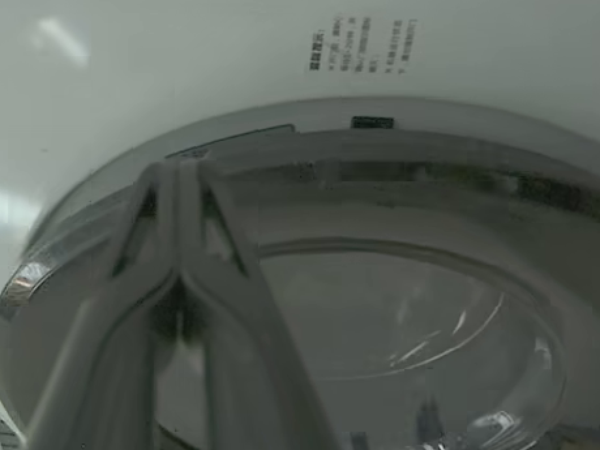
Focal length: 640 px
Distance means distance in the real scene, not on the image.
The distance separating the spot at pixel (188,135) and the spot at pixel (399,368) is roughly 12.4 inches.
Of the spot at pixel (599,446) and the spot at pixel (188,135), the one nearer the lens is the spot at pixel (188,135).
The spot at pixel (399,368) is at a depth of 22.2 inches.
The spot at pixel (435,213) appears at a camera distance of 12.7 inches.
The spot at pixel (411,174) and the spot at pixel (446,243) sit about 2.1 inches from each other.
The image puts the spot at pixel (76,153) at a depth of 13.5 inches.
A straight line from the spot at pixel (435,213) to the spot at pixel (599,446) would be 10.5 inches long.
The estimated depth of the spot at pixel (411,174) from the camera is 11.9 inches.
